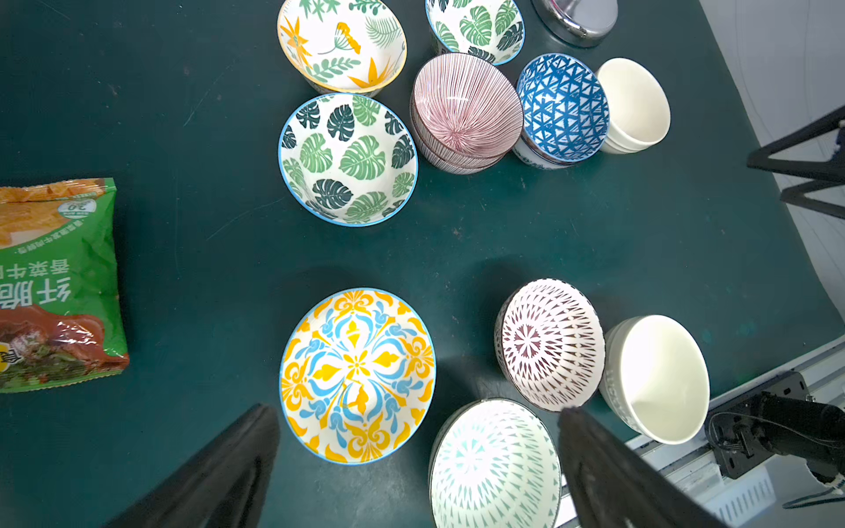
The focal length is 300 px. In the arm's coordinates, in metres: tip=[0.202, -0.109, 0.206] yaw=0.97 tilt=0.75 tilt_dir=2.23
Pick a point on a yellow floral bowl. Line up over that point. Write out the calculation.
Yellow floral bowl: at (359, 369)
Where the gripper would land: (363, 364)
Error right in the picture ~ -0.004 m
Error up in the picture ~ -0.004 m
Picture right, in the arm's axes = (cos(yaw), sin(yaw)) = (cos(0.97), sin(0.97)) = (0.565, 0.825)
Picture up, in the arm's axes = (-sin(yaw), cos(yaw)) = (-0.825, 0.565)
Move = error right * picture right + error up * picture up = -0.004 * (0.565, 0.825) + (-0.004) * (-0.825, 0.565) = (0.001, -0.006) m
Goal = tip + move = (0.202, -0.109) + (0.001, -0.006) = (0.203, -0.115) m
Length of the move = sqrt(0.001**2 + (-0.006)**2) = 0.006 m
Lined up before the move (within 0.02 m)? 0.006 < 0.02, so yes
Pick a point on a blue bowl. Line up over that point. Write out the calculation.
Blue bowl: at (561, 94)
Where the gripper would land: (363, 364)
Error right in the picture ~ 0.222 m
Error up in the picture ~ 0.287 m
Picture right, in the arm's axes = (cos(yaw), sin(yaw)) = (cos(0.97), sin(0.97)) = (0.565, 0.825)
Picture up, in the arm's axes = (-sin(yaw), cos(yaw)) = (-0.825, 0.565)
Move = error right * picture right + error up * picture up = 0.222 * (0.565, 0.825) + 0.287 * (-0.825, 0.565) = (-0.111, 0.345) m
Goal = tip + move = (0.202, -0.109) + (-0.111, 0.345) = (0.091, 0.236) m
Length of the move = sqrt((-0.111)**2 + 0.345**2) = 0.362 m
Lined up before the move (within 0.02 m)? 0.362 >= 0.02, so no
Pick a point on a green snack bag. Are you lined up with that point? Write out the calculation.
Green snack bag: at (75, 284)
Where the gripper would land: (363, 364)
Error right in the picture ~ -0.207 m
Error up in the picture ~ 0.057 m
Picture right, in the arm's axes = (cos(yaw), sin(yaw)) = (cos(0.97), sin(0.97)) = (0.565, 0.825)
Picture up, in the arm's axes = (-sin(yaw), cos(yaw)) = (-0.825, 0.565)
Move = error right * picture right + error up * picture up = -0.207 * (0.565, 0.825) + 0.057 * (-0.825, 0.565) = (-0.164, -0.139) m
Goal = tip + move = (0.202, -0.109) + (-0.164, -0.139) = (0.038, -0.248) m
Length of the move = sqrt((-0.164)**2 + (-0.139)**2) = 0.215 m
Lined up (within 0.02 m)? 0.215 >= 0.02, so no
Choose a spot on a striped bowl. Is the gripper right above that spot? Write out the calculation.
Striped bowl: at (468, 107)
Where the gripper would land: (363, 364)
Error right in the picture ~ 0.103 m
Error up in the picture ~ 0.253 m
Picture right, in the arm's axes = (cos(yaw), sin(yaw)) = (cos(0.97), sin(0.97)) = (0.565, 0.825)
Picture up, in the arm's axes = (-sin(yaw), cos(yaw)) = (-0.825, 0.565)
Move = error right * picture right + error up * picture up = 0.103 * (0.565, 0.825) + 0.253 * (-0.825, 0.565) = (-0.151, 0.228) m
Goal = tip + move = (0.202, -0.109) + (-0.151, 0.228) = (0.051, 0.119) m
Length of the move = sqrt((-0.151)**2 + 0.228**2) = 0.273 m
Lined up (within 0.02 m)? 0.273 >= 0.02, so no
